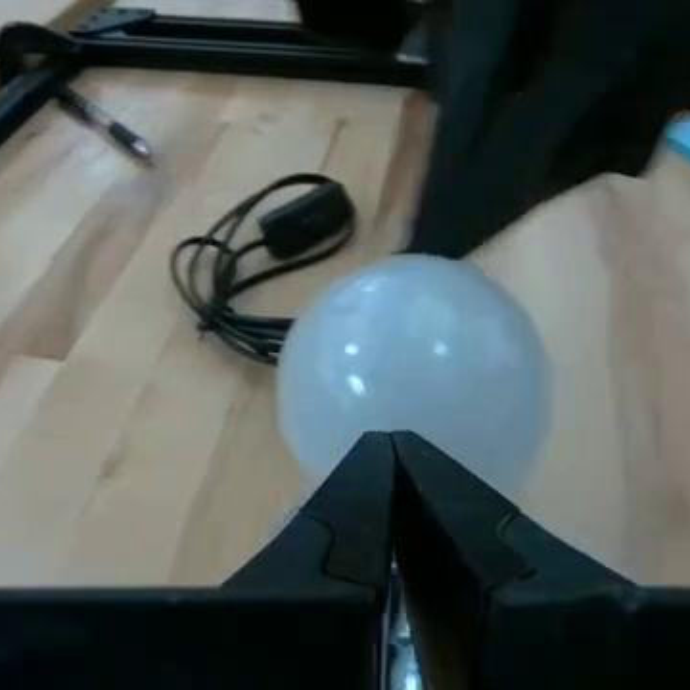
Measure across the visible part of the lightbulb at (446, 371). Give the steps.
True size ≈ 5.6 cm
Edges: (281, 358), (548, 380)
Apparent size = √((548 - 281)² + (380 - 358)²) = 268 px
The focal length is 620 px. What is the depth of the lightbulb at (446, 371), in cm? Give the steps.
Depth = focal length × true size / apparent size = 620 × 5.6 / 268 = 13.0 cm
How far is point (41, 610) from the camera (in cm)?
3.4
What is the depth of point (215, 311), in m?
0.33
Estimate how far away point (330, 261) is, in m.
0.36
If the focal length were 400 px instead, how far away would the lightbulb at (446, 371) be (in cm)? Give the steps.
Depth = focal length × true size / apparent size = 400 × 5.6 / 268 = 8.4 cm
